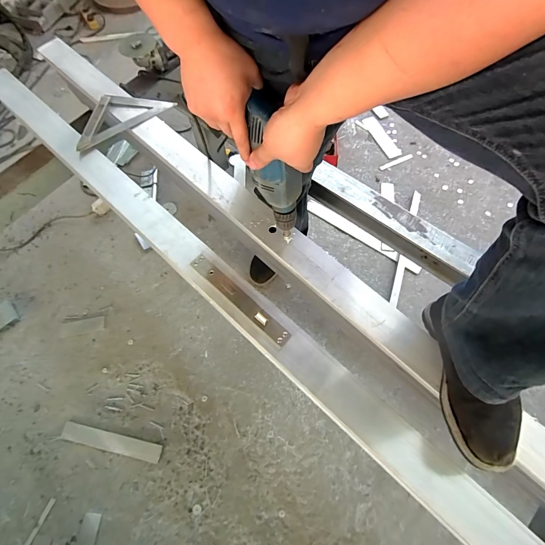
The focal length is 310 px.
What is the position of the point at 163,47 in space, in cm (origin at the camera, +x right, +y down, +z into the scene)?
(-32.6, -67.4, 93.3)

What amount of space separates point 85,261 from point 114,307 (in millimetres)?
253

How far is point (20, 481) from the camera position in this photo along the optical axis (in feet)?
3.017

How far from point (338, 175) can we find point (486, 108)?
2.117ft

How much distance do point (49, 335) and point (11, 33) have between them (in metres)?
1.972

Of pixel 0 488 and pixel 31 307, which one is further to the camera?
pixel 31 307

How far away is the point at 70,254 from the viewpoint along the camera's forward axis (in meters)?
1.246

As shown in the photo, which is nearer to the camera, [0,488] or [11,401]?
[0,488]

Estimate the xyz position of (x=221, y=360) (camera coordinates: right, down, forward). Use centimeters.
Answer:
(-17.3, 29.7, 104.8)

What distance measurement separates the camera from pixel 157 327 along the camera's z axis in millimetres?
1099

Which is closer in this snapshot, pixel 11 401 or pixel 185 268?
pixel 185 268

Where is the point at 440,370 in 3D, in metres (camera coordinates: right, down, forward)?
(0.280, 0.163, 0.518)

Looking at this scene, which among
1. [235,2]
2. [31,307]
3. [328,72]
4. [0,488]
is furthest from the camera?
[31,307]

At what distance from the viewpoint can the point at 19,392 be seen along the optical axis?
1009mm

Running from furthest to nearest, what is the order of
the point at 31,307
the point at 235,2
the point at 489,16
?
1. the point at 31,307
2. the point at 235,2
3. the point at 489,16

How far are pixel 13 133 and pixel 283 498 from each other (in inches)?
80.44

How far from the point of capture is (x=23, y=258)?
126.5 cm

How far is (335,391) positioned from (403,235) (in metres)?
0.493

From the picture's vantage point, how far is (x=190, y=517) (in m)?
0.902

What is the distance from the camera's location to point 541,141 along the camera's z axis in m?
0.221

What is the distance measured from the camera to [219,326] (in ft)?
3.563

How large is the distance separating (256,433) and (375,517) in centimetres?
39.9

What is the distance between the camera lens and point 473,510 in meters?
0.458
